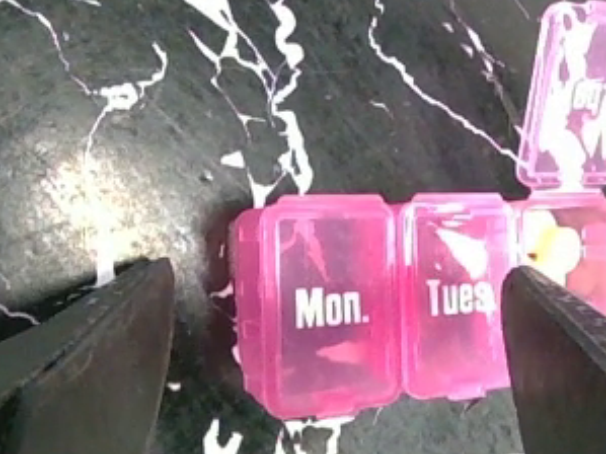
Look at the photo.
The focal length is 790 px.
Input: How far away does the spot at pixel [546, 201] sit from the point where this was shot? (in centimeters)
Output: around 16.6 cm
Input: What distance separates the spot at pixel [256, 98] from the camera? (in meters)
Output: around 0.164 m
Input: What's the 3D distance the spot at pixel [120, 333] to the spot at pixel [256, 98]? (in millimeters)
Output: around 63 mm
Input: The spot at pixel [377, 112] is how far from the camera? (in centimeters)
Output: around 17.5 cm
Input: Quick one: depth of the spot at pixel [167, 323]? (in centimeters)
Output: around 15.2 cm
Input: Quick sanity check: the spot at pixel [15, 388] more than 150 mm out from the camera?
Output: no
